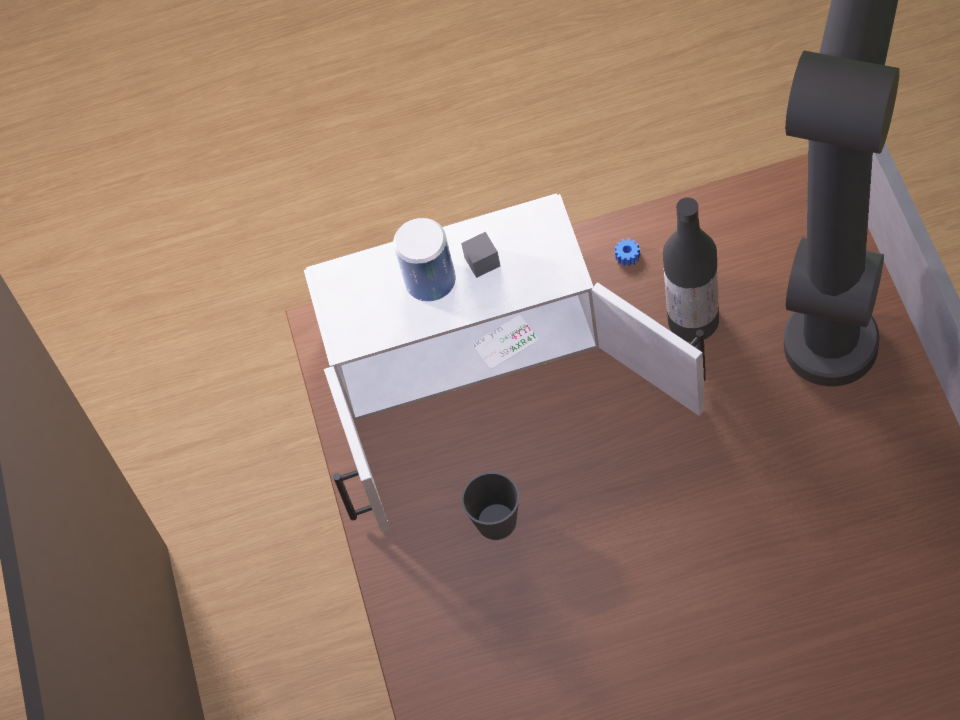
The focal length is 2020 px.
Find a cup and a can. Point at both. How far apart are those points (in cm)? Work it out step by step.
Cup: at (492, 504), depth ≈ 287.6 cm
Can: at (424, 259), depth ≈ 276.8 cm
Offset in the image plane ≈ 35.6 cm
Depth offset = 287.6 − 276.8 = 10.8 cm
Total distance = √(offset in the image plane² + depth offset²) = √(35.6² + 10.8²) = 37.2 cm
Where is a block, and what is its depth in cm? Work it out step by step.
Position in the image: (480, 254)
Opposite edges: (472, 237), (489, 271)
Size in the image = √((489 − 472)² + (271 − 237)²) = 38 px
Real size ≈ 5.4 cm
Depth = focal length × real size / size in the image = 2020 × 5.4 / 38 = 287.1 cm
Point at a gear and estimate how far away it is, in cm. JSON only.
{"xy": [627, 256], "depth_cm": 303.8}
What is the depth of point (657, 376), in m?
2.909
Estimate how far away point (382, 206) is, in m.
3.950
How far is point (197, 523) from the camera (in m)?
3.655
